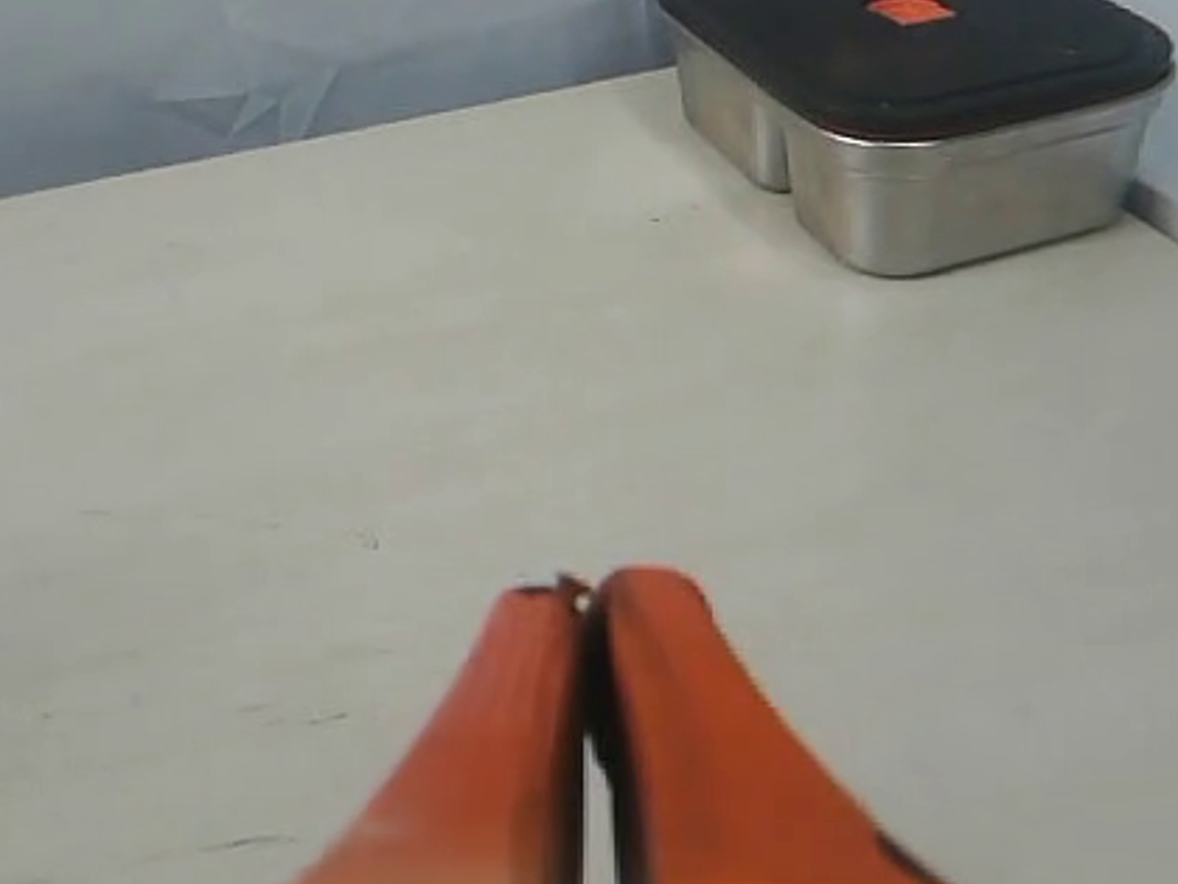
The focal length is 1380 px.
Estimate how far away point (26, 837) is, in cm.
32.9
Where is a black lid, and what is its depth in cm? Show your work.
Position in the image: (893, 26)
Edges: (680, 23), (1151, 23)
Size in pixels = 1151 - 680 = 471 px
Actual size ≈ 18.4 cm
Depth = focal length · actual size / size in pixels = 1380 · 18.4 / 471 = 53.9 cm
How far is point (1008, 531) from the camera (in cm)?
38.8
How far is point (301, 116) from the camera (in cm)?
72.1
